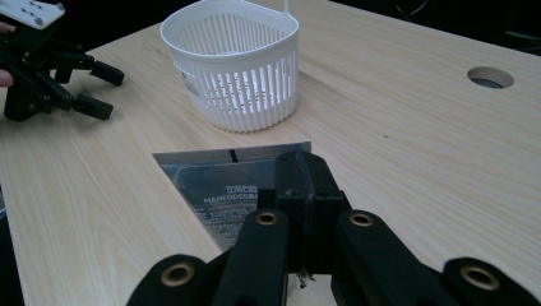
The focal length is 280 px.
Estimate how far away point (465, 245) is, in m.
0.211
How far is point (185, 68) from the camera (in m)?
0.275
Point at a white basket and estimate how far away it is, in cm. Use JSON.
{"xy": [231, 38], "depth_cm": 37.7}
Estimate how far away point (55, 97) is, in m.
0.321
